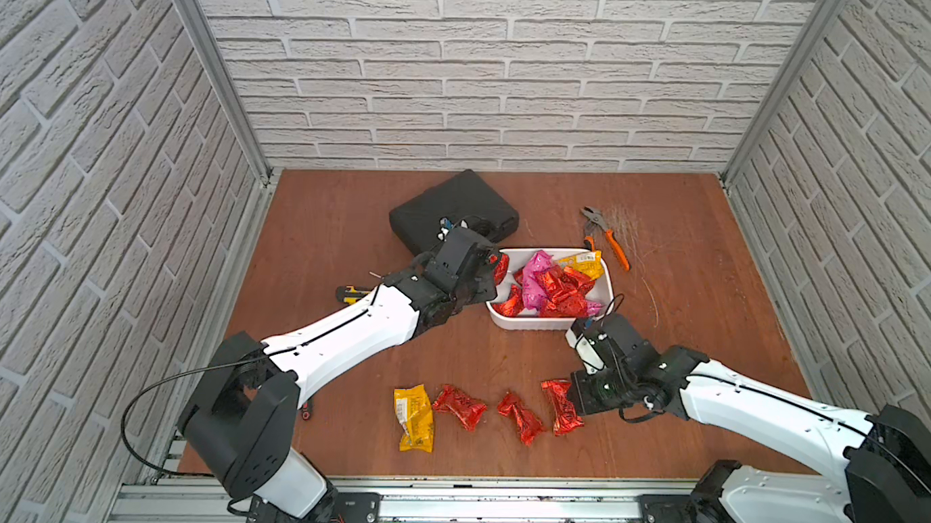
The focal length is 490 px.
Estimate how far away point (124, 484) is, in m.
0.79
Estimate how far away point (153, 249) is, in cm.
83.9
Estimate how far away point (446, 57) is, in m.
1.03
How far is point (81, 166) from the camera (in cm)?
67.9
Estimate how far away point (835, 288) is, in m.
0.91
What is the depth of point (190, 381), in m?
0.94
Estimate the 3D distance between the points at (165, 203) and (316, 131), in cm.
39.7
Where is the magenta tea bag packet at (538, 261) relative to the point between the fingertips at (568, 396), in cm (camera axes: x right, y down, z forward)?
-3.4, -22.5, 13.1
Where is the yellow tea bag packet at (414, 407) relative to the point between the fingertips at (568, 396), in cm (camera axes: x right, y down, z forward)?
-26.3, 0.4, -3.8
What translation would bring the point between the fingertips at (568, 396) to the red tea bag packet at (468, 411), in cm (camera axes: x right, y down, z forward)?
-17.3, 1.7, -2.3
